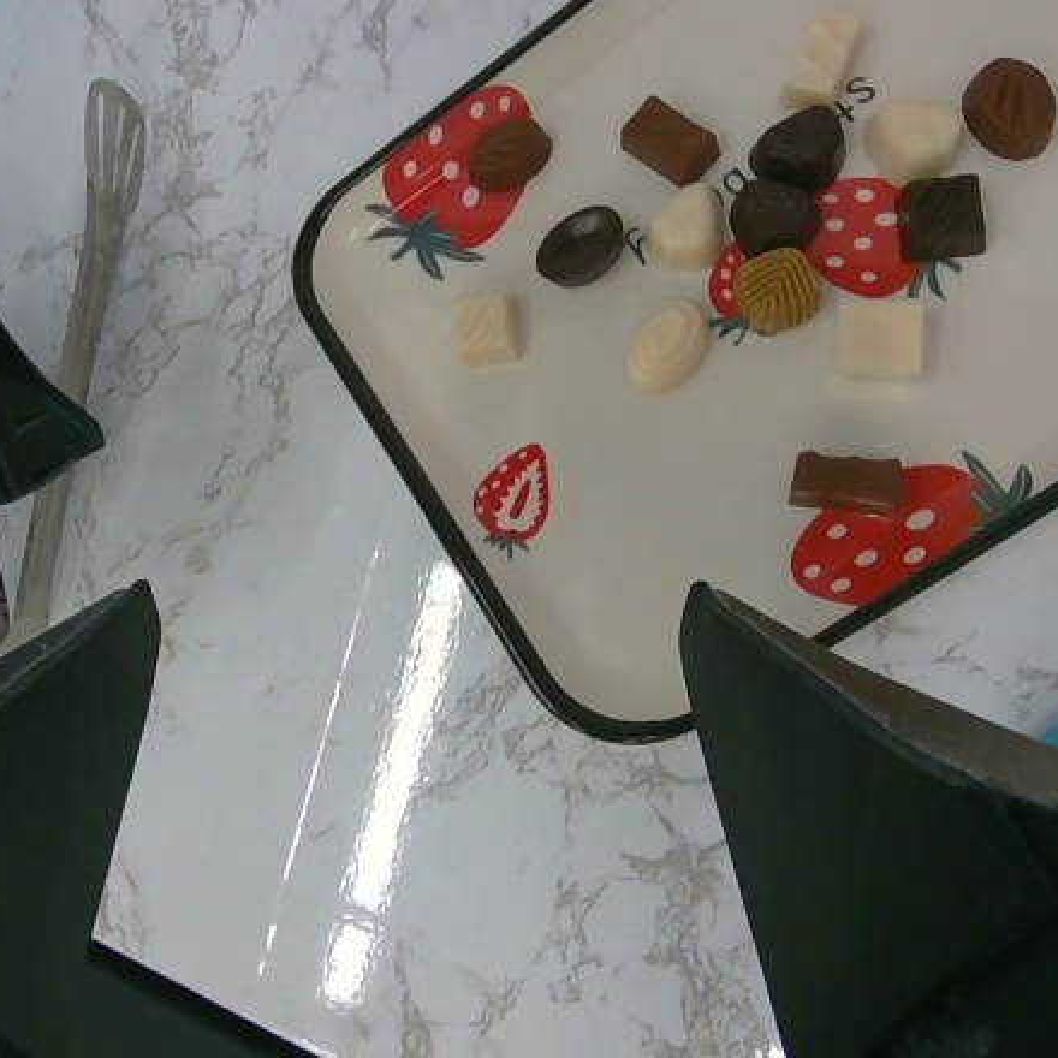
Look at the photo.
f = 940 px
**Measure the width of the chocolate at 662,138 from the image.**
0.9 in

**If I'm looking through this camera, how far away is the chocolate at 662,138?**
14.3 in

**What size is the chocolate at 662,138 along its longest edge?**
1.4 in

